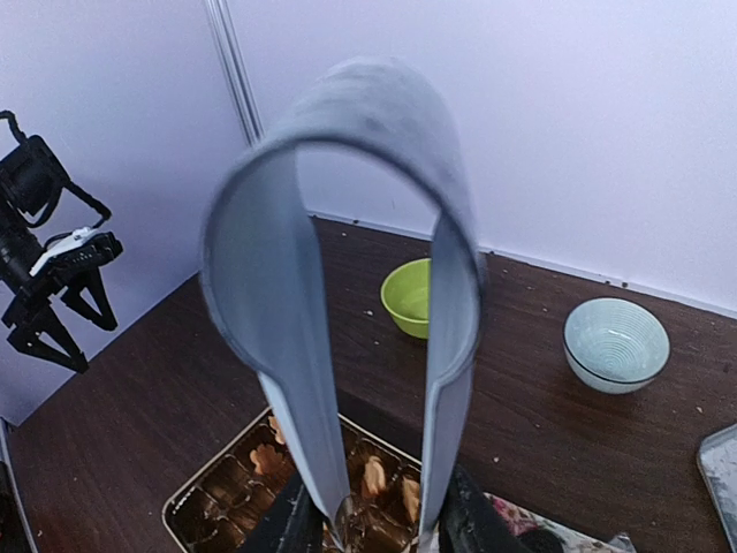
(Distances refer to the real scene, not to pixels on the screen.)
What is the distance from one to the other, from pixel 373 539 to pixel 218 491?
5.55 inches

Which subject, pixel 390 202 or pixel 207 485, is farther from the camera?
pixel 390 202

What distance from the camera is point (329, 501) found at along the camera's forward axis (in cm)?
7.3

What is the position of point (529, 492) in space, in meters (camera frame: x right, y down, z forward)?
(0.133, 0.187, 0.281)

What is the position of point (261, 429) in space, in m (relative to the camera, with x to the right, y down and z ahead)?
(-0.101, 0.140, 0.325)

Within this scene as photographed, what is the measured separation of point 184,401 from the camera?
42.9 cm

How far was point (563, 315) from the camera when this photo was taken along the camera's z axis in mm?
437

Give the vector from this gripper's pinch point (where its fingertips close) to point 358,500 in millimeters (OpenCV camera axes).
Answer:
(-14, 122, 177)

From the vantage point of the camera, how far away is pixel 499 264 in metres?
0.54

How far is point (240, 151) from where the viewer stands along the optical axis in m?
0.75

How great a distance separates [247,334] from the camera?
0.06 metres

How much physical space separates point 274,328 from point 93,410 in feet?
1.82

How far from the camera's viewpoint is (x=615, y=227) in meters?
0.44

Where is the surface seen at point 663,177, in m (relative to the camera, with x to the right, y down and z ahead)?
(0.341, -0.113, 0.364)

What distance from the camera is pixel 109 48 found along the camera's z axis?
1.525 ft

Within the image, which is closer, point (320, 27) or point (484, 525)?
point (484, 525)

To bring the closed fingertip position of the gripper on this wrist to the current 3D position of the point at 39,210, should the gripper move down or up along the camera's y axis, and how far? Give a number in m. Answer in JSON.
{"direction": "up", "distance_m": 0.119}

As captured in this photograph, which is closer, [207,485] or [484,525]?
[484,525]

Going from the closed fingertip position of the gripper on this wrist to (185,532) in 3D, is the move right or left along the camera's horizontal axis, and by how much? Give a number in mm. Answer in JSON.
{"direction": "left", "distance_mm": 157}

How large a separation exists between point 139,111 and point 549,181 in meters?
0.66

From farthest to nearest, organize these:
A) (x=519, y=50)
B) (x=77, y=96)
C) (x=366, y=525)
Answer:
(x=77, y=96), (x=519, y=50), (x=366, y=525)

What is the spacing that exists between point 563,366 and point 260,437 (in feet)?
1.03

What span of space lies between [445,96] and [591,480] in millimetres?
480

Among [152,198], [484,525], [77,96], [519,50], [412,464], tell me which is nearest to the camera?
[484,525]

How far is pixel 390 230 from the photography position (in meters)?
0.67

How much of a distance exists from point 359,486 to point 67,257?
32.3cm

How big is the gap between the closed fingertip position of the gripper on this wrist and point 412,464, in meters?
0.21
